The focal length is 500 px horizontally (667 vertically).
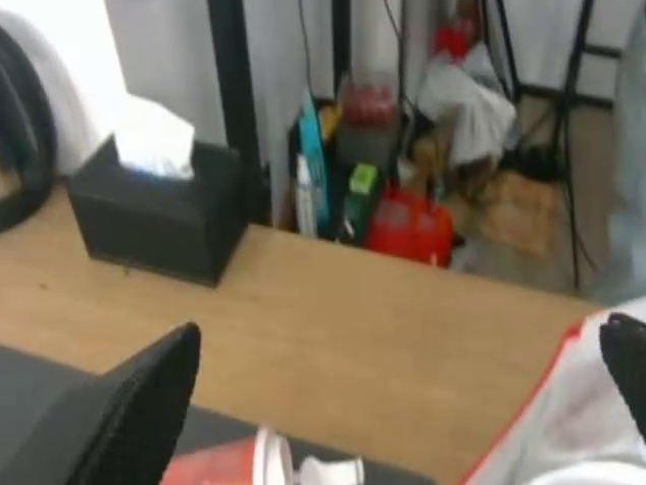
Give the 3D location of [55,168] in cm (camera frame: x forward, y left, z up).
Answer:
(86.1, 43.9, 8.9)

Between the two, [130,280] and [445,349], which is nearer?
[445,349]

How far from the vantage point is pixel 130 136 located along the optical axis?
0.69 metres

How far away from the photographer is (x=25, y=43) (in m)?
0.76

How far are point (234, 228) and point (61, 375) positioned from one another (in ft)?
0.83

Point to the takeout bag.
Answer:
(523, 424)

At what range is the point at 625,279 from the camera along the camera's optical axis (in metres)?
0.85

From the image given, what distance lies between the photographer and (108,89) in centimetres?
74.6

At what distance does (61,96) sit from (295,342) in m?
0.47

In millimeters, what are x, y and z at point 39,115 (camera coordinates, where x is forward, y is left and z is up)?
(728, 391, 130)

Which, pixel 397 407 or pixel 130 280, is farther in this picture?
pixel 130 280

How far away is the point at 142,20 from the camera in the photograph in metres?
0.73

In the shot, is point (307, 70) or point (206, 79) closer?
point (206, 79)

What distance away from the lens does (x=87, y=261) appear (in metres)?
0.73

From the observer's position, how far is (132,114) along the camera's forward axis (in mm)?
682

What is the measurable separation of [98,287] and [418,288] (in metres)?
0.44

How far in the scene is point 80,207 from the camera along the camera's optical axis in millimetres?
683

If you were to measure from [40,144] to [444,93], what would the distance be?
1402 millimetres
